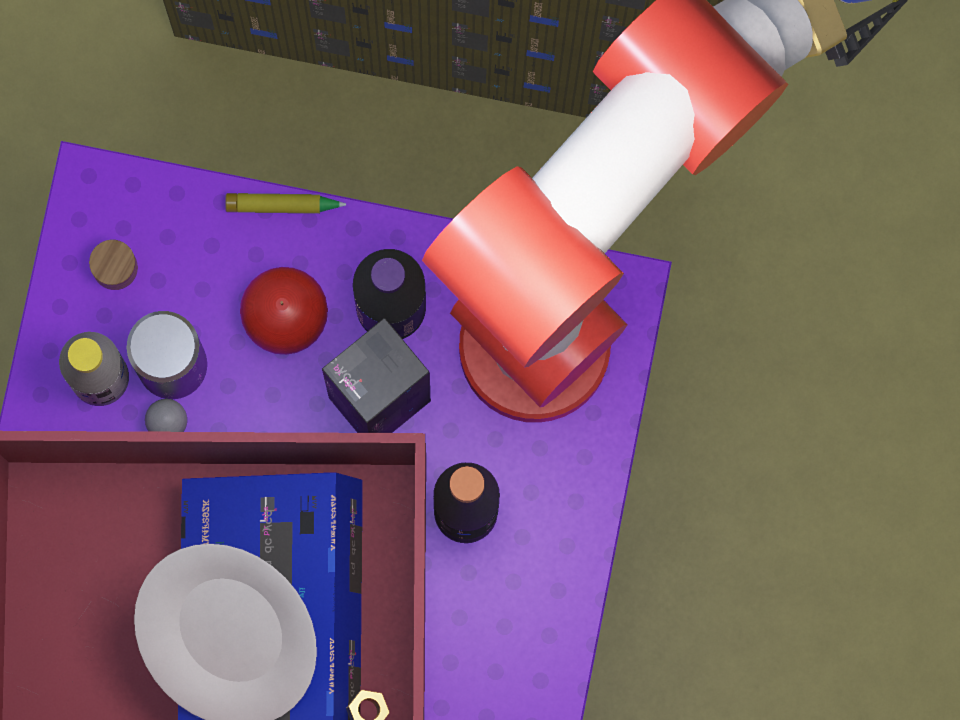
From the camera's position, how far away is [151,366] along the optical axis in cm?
331.6

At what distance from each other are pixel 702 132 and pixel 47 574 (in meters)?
0.846

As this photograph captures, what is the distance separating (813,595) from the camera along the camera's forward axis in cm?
418.5

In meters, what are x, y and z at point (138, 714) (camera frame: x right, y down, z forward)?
(-0.317, 0.329, 3.388)

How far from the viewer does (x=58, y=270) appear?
3452 mm

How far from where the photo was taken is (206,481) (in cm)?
335.4

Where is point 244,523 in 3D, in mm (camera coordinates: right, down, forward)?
(-215, 149, 3334)

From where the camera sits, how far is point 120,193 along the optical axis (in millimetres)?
3463

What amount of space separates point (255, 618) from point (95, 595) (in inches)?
7.87

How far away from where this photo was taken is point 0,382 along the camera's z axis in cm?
421.3

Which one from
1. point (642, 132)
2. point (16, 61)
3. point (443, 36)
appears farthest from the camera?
point (16, 61)

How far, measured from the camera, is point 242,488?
3.339 meters

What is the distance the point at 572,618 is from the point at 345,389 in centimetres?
34.2

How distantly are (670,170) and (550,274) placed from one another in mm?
164

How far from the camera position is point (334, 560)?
329.6 centimetres

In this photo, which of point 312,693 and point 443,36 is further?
point 443,36

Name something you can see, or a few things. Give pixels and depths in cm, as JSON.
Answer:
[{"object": "can", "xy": [167, 354], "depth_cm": 331.7}, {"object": "box", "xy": [377, 381], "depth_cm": 324.0}]

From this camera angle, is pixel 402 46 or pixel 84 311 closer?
pixel 84 311
